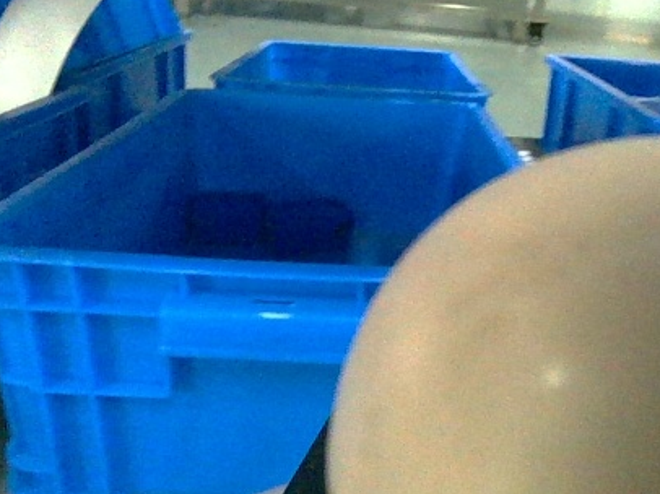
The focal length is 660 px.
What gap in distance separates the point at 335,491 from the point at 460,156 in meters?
0.618

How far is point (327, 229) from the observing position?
27.22 inches

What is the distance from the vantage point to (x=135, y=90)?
84.4cm

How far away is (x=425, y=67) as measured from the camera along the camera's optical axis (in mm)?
1012

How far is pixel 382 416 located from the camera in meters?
0.071

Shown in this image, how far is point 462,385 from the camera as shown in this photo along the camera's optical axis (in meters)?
0.064

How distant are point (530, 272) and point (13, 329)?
0.323 meters

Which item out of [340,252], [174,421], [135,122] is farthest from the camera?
[340,252]

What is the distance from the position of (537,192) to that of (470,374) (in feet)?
0.077

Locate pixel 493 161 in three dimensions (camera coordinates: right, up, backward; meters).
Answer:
(0.136, 0.071, -0.531)

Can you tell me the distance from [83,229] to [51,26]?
0.851 ft

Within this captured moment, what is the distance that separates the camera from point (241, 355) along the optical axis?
0.306 metres

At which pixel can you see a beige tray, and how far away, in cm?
[628,377], 5.6 cm

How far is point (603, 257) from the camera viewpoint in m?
0.063

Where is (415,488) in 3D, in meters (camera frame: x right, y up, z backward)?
(0.009, -0.024, -0.066)

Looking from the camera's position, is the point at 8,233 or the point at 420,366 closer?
the point at 420,366

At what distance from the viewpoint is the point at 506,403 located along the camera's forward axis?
0.060 meters

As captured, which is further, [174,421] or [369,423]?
[174,421]
